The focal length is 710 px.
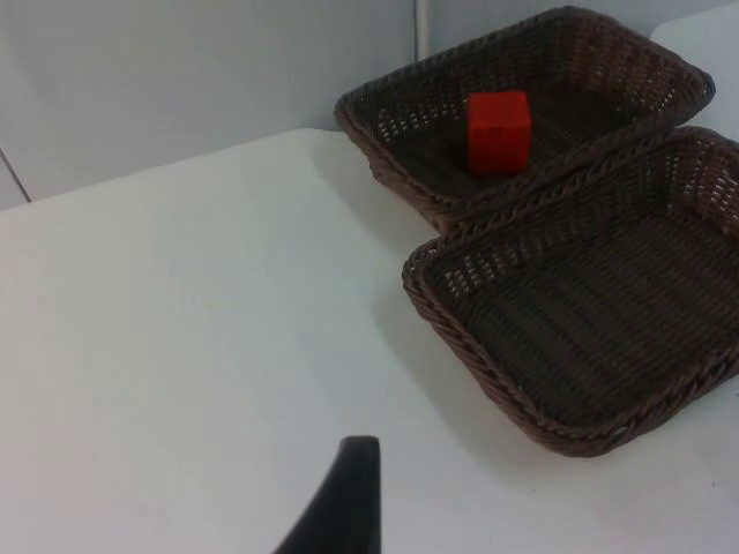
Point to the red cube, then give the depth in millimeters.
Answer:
(500, 130), 586 millimeters

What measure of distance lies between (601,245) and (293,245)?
0.255 metres

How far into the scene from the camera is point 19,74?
58.6 centimetres

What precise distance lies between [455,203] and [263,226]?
19.1 cm

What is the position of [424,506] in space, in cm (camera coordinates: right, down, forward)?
(3.2, 13.8, 45.3)

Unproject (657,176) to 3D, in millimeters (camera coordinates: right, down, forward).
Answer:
(230, -92, 577)

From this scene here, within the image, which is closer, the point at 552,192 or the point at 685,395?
the point at 685,395

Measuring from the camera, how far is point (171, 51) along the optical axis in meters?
0.619

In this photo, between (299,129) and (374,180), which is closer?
(374,180)

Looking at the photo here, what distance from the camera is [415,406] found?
50.0cm

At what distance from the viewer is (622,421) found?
0.411 meters

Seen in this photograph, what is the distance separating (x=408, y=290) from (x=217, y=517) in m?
0.194

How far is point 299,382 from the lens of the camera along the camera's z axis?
1.707 feet

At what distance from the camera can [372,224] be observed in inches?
24.51

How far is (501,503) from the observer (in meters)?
0.450

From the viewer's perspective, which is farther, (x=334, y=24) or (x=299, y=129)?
(x=299, y=129)

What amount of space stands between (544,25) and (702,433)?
41.3 centimetres

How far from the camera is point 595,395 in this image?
0.479 metres
